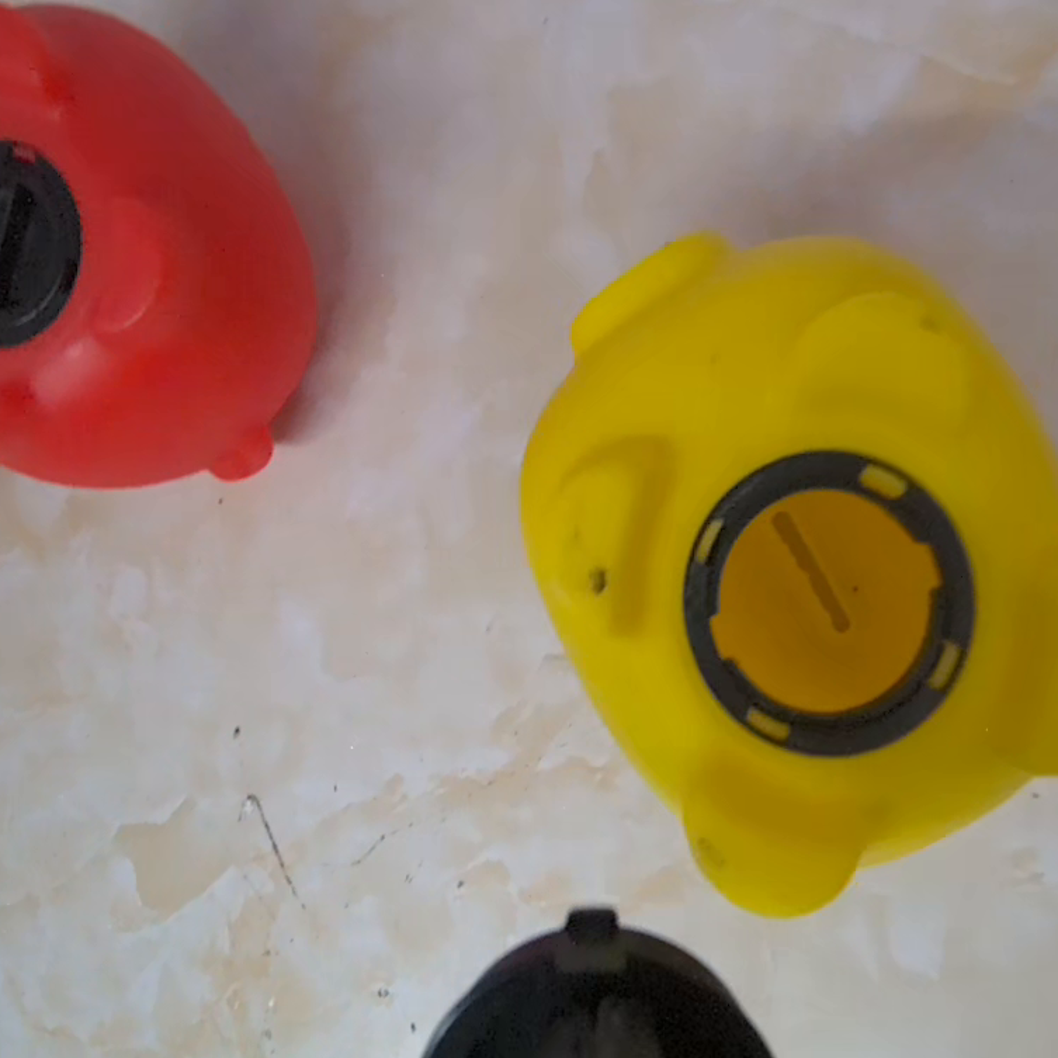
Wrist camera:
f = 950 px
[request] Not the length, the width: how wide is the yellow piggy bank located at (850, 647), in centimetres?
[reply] 9 cm
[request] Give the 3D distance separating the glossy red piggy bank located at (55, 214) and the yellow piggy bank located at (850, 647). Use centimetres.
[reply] 19 cm
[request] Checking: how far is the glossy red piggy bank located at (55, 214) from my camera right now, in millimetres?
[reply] 213 mm
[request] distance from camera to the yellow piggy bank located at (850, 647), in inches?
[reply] 6 in
